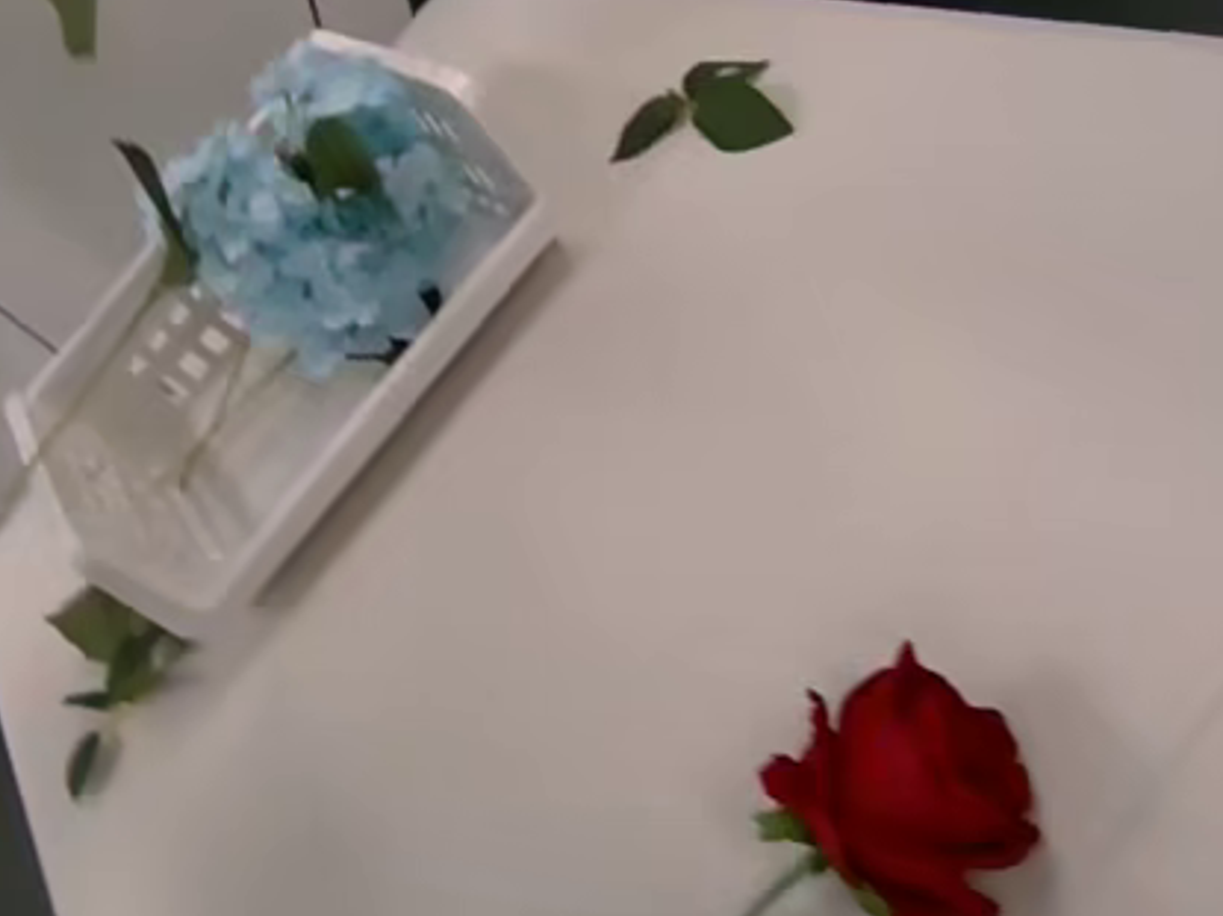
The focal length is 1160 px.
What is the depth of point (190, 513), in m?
0.811
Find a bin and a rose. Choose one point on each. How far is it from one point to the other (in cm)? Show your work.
Bin: at (142, 508), depth ~ 79.9 cm
Rose: at (915, 799), depth ~ 36.1 cm
Difference across the image ~ 39.6 cm
Depth difference = 79.9 - 36.1 = 43.8 cm
Total distance = sqrt(difference across the image**2 + depth difference**2) = sqrt(39.6**2 + 43.8**2) = 59.0 cm
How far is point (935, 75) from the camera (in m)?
0.610
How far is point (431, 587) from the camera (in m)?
0.637
